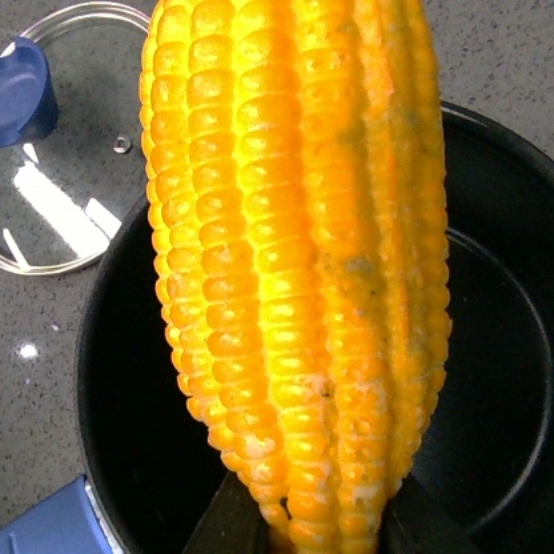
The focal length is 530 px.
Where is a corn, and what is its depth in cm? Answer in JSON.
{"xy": [293, 123], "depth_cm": 7.2}
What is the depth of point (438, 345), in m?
0.080
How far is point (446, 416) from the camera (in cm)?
21.4
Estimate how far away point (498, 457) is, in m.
0.204
